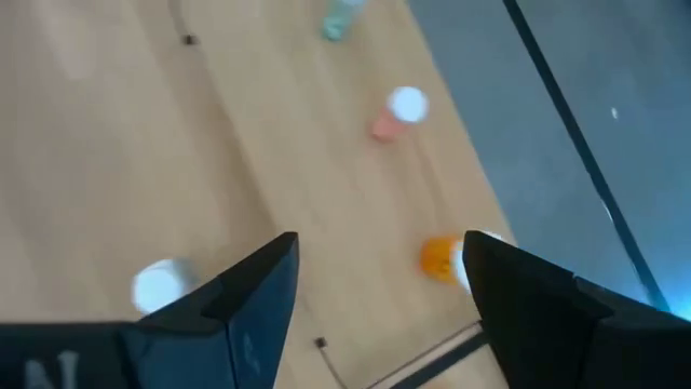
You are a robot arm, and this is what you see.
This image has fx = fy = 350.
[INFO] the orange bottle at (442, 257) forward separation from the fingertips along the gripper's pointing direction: 13.2 cm
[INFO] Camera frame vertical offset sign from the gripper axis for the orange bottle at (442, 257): down
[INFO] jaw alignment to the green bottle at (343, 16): left 1.1 cm and up 8.7 cm
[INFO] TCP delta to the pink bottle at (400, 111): right 2.8 cm, up 2.2 cm and forward 15.5 cm
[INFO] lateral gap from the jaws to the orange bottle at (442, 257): right 6.2 cm
